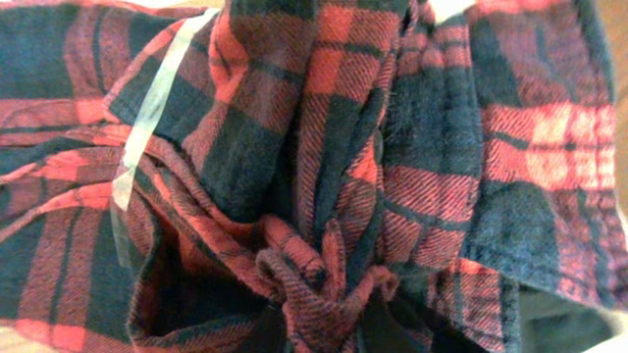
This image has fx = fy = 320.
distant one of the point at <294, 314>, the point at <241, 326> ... point at <241, 326>
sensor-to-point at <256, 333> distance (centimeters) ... 6
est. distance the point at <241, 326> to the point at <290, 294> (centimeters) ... 3
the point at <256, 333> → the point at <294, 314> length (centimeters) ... 1
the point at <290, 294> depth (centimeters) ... 7
